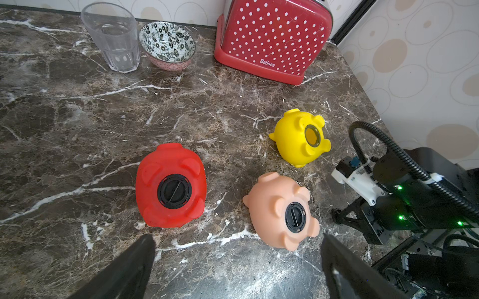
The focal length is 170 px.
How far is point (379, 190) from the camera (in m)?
0.30
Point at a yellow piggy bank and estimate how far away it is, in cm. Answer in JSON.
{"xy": [298, 137], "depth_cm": 33.9}
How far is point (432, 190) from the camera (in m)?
0.21
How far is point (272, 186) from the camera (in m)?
0.28
